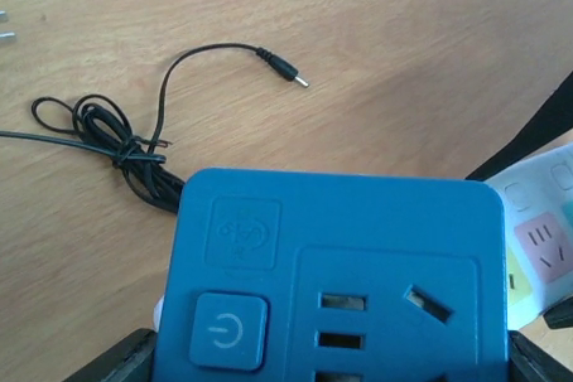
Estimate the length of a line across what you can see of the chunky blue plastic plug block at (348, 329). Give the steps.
Actual span ≈ 5.7 cm
Edge pixels: (160, 329), (505, 329)
Apparent span = 505 - 160 = 345 px
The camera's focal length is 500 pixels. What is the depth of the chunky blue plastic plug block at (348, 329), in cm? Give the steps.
Distance from the camera = focal length · actual span / apparent span = 500 · 5.7 / 345 = 8.3 cm
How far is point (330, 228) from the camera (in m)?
0.087
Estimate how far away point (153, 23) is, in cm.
27.3
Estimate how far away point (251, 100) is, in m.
0.275
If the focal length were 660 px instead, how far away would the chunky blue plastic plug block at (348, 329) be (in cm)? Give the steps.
Distance from the camera = focal length · actual span / apparent span = 660 · 5.7 / 345 = 10.9 cm
